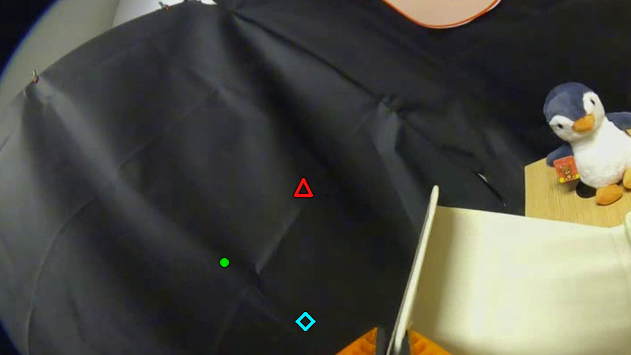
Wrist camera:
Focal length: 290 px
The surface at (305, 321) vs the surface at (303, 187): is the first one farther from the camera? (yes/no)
no
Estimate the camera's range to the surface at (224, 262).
Estimated at 49.4 centimeters.
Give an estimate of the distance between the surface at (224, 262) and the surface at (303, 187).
approx 24.3 centimeters
